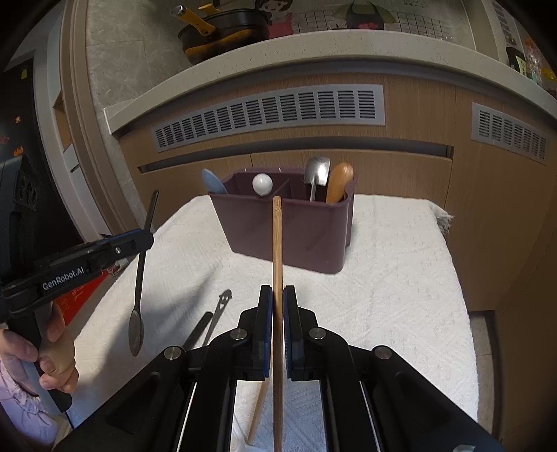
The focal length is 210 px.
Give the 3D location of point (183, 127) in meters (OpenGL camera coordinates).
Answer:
(-0.238, 0.278, -0.458)

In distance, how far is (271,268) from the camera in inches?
11.66

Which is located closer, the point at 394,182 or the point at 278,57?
the point at 278,57

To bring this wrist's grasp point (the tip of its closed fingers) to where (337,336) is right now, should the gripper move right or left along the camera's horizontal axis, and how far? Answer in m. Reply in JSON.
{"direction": "right", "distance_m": 0.024}

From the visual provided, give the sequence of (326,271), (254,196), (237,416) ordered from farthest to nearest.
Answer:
1. (326,271)
2. (254,196)
3. (237,416)

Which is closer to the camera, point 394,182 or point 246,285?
point 246,285

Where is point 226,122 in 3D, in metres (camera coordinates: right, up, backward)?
(-0.113, 0.254, -0.422)

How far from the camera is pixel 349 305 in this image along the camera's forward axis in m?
0.225

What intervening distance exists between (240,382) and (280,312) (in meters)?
0.122

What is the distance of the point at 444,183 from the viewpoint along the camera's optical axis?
13.26 inches

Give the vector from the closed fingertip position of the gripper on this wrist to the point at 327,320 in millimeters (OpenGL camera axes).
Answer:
(53, -56, -87)

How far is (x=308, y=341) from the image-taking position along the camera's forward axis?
0.257 feet

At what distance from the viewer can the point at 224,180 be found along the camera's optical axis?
309mm

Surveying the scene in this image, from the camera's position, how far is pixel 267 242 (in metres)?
0.283

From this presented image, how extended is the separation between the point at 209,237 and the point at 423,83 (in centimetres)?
49.8

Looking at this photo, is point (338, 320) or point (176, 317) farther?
point (176, 317)

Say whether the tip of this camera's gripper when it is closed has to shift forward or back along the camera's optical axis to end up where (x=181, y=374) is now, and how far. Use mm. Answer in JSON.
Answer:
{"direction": "back", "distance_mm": 71}

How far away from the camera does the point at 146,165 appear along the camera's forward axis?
59.3 cm

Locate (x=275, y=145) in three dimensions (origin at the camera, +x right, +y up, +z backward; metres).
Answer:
(-0.004, 0.195, -0.434)

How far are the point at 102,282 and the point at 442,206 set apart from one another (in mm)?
1887

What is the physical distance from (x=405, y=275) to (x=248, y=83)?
0.442m

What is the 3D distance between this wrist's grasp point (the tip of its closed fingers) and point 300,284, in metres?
0.140

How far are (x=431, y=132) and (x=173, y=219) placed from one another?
0.583m

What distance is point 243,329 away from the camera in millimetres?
83

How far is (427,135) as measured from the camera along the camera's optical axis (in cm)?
30.0

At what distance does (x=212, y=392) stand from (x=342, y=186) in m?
0.247

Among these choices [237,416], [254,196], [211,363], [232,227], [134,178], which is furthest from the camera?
[134,178]
